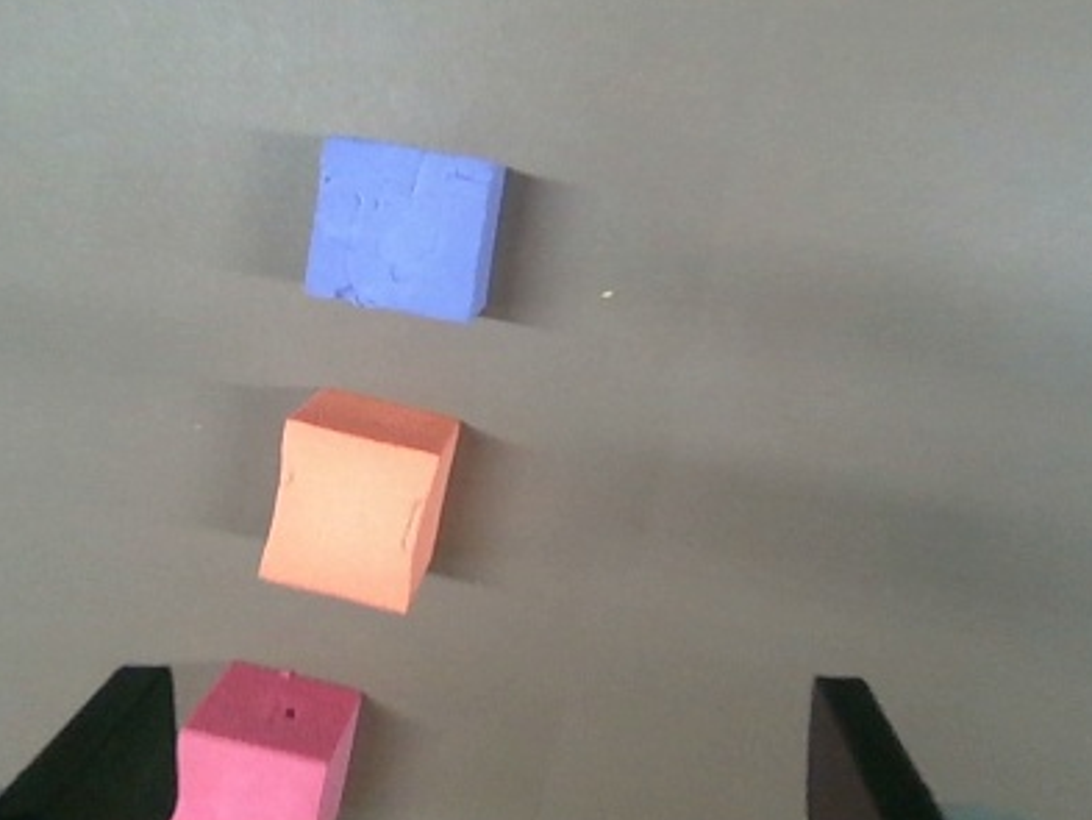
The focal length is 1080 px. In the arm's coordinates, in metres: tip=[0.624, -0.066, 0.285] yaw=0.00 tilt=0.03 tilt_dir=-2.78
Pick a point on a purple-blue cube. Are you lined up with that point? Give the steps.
Purple-blue cube: pixel (407, 218)
Going straight down, the gripper lands at: (559, 408)
Offset right in the picture ≈ -0.051 m
Offset up in the picture ≈ 0.081 m
Picture right, in the arm's axes = (cos(yaw), sin(yaw)) = (cos(0.00), sin(0.00)) = (1.000, 0.000)
Picture up, in the arm's axes = (-sin(yaw), cos(yaw)) = (0.000, 1.000)
Move = offset right × picture right + offset up × picture up = -0.051 × (1.000, 0.000) + 0.081 × (0.000, 1.000) = (-0.051, 0.081) m
New position = tip + move = (0.624, -0.066) + (-0.051, 0.081) = (0.573, 0.015) m
Distance to move = √((-0.051)² + 0.081²) = 0.096 m
Lined up (within 0.02 m)? 0.096 ≥ 0.02, so no
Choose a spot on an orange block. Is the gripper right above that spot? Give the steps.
Orange block: pixel (365, 462)
Going straight down, the gripper lands at: (559, 408)
Offset right in the picture ≈ -0.069 m
Offset up in the picture ≈ -0.008 m
Picture right, in the arm's axes = (cos(yaw), sin(yaw)) = (cos(0.00), sin(0.00)) = (1.000, 0.000)
Picture up, in the arm's axes = (-sin(yaw), cos(yaw)) = (0.000, 1.000)
Move = offset right × picture right + offset up × picture up = -0.069 × (1.000, 0.000) + (-0.008) × (0.000, 1.000) = (-0.069, -0.008) m
New position = tip + move = (0.624, -0.066) + (-0.069, -0.008) = (0.555, -0.074) m
Distance to move = √((-0.069)² + (-0.008)²) = 0.069 m
Lined up (within 0.02 m)? 0.069 ≥ 0.02, so no
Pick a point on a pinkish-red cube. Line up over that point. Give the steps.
Pinkish-red cube: pixel (265, 746)
Going straight down, the gripper lands at: (559, 408)
Offset right in the picture ≈ -0.116 m
Offset up in the picture ≈ -0.124 m
Picture right, in the arm's axes = (cos(yaw), sin(yaw)) = (cos(0.00), sin(0.00)) = (1.000, 0.000)
Picture up, in the arm's axes = (-sin(yaw), cos(yaw)) = (0.000, 1.000)
Move = offset right × picture right + offset up × picture up = -0.116 × (1.000, 0.000) + (-0.124) × (0.000, 1.000) = (-0.116, -0.124) m
New position = tip + move = (0.624, -0.066) + (-0.116, -0.124) = (0.508, -0.190) m
Distance to move = √((-0.116)² + (-0.124)²) = 0.170 m
Lined up already (within 0.02 m)? 0.170 ≥ 0.02, so no
